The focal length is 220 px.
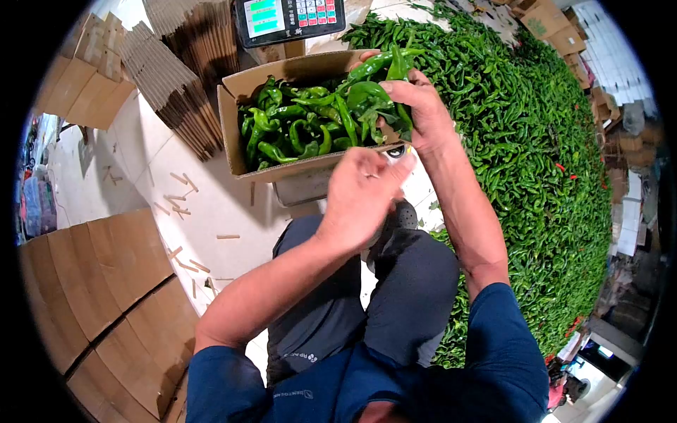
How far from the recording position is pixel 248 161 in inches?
14.35

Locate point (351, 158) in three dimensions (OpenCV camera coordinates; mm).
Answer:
(7, -63, 239)

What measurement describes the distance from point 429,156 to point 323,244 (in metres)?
0.180

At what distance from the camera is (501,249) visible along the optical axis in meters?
0.271

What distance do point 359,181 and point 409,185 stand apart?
57.2 cm

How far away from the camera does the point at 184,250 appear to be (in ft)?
2.122

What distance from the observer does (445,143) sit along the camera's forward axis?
9.64 inches

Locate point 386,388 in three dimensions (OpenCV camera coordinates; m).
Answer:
(0.048, 0.198, 0.183)

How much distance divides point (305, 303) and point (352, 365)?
4.62 inches

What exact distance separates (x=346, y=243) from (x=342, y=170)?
78mm

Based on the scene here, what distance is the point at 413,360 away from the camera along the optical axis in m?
0.314

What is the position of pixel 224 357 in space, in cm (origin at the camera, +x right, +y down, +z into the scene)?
(-15.6, 18.6, 20.2)

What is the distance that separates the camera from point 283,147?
0.395 metres

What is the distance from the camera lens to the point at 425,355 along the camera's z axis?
309 millimetres

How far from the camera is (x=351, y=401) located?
0.560ft

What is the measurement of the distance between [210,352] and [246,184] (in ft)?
1.843

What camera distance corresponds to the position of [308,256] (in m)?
0.220
